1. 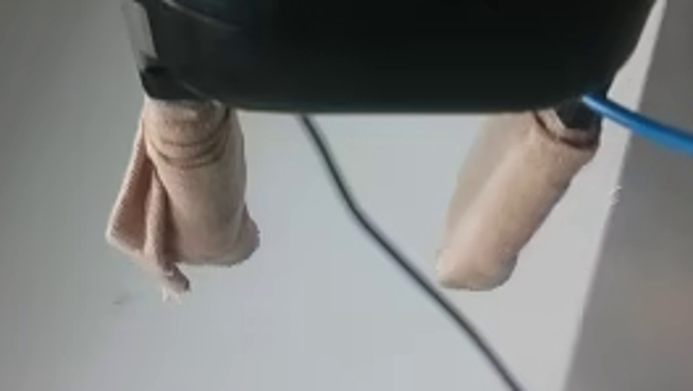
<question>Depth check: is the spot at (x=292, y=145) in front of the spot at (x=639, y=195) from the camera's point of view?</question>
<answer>No.</answer>
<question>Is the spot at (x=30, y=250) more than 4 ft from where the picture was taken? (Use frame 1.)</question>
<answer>Yes.</answer>
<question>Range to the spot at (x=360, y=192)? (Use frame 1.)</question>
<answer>About 4.1 ft.</answer>
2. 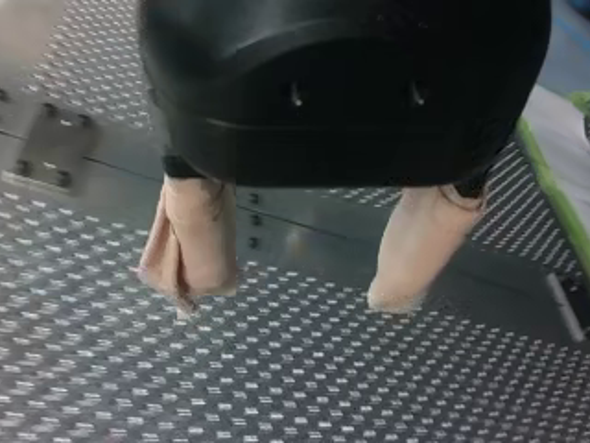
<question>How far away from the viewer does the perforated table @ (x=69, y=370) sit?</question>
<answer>About 1.2 ft.</answer>
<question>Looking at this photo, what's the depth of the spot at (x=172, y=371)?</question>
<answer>About 1.3 ft.</answer>
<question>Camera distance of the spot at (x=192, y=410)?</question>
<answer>About 1.2 ft.</answer>
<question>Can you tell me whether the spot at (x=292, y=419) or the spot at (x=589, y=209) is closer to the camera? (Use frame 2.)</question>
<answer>The spot at (x=292, y=419).</answer>
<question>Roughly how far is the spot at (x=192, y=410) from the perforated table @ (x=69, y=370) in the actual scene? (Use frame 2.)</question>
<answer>About 0.3 ft.</answer>
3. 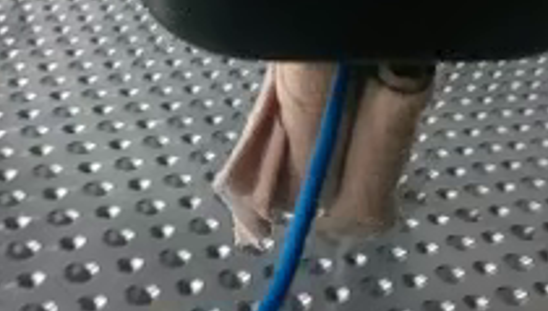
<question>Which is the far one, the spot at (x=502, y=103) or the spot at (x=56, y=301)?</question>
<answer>The spot at (x=502, y=103).</answer>
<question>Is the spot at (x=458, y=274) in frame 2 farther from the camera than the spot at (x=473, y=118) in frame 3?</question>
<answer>Yes.</answer>
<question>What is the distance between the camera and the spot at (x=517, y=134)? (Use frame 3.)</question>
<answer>About 1.2 ft.</answer>
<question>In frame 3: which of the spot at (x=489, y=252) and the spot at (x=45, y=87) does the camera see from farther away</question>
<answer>The spot at (x=45, y=87).</answer>
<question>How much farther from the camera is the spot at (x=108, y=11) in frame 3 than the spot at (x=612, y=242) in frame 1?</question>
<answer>0.3 ft.</answer>
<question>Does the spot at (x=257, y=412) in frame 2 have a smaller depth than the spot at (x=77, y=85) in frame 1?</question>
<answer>Yes.</answer>
